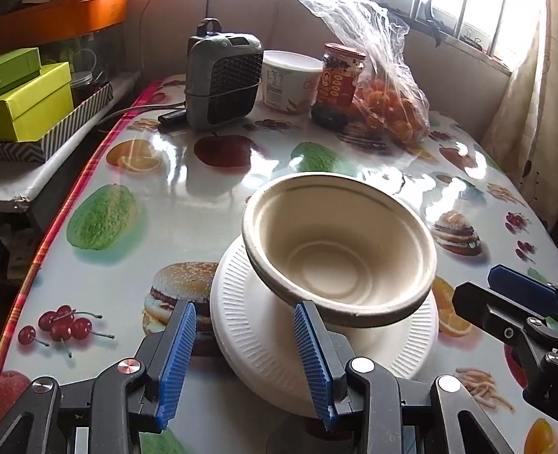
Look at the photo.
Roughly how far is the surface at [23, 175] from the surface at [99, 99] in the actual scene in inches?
About 7.9 inches apart.
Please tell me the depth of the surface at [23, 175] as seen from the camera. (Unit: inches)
I'd say 11.3 inches.
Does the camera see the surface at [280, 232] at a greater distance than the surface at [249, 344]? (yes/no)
Yes
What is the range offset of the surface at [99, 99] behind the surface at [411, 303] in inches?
Roughly 10.5 inches.
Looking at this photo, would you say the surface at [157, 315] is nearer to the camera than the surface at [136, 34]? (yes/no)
Yes
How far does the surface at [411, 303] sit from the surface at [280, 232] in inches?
Approximately 4.2 inches.
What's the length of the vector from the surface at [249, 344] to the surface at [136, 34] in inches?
Straight line: 27.3 inches.
